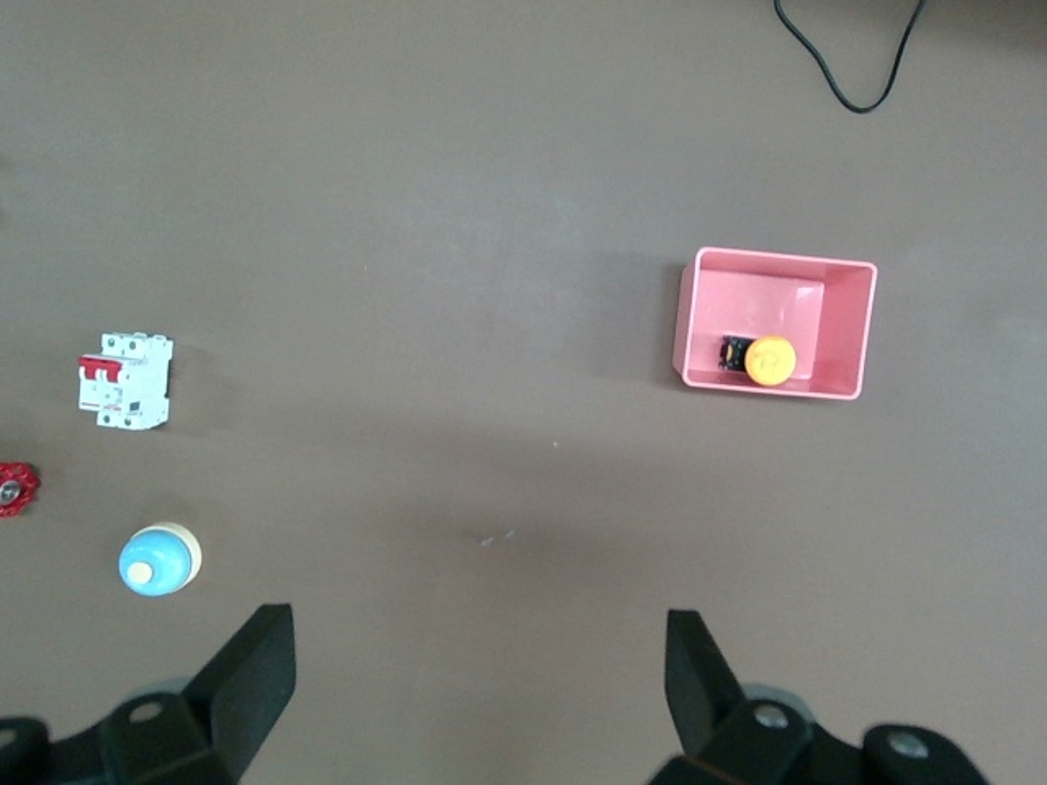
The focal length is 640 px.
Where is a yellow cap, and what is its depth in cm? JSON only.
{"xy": [772, 355], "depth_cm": 48.7}
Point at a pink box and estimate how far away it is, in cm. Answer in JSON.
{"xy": [812, 301], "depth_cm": 56.2}
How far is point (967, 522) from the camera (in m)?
0.587
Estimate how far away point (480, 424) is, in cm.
57.2
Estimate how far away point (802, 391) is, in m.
0.516
